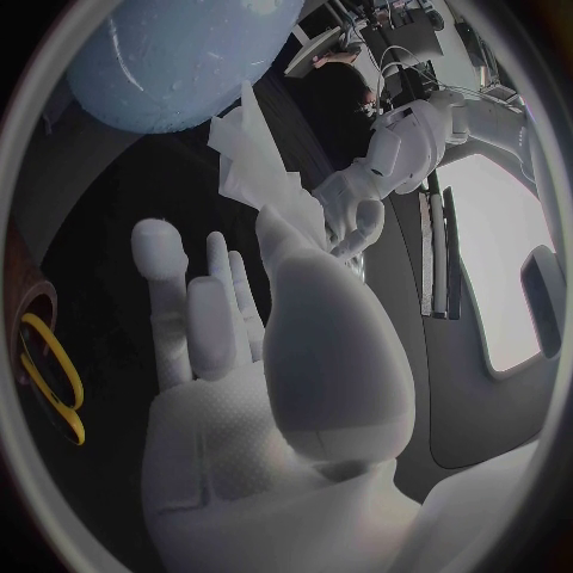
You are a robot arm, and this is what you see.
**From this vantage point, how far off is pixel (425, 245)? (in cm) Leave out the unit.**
40.6

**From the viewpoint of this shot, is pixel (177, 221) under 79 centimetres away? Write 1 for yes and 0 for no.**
1

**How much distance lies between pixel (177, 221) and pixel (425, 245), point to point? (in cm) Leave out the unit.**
85.8

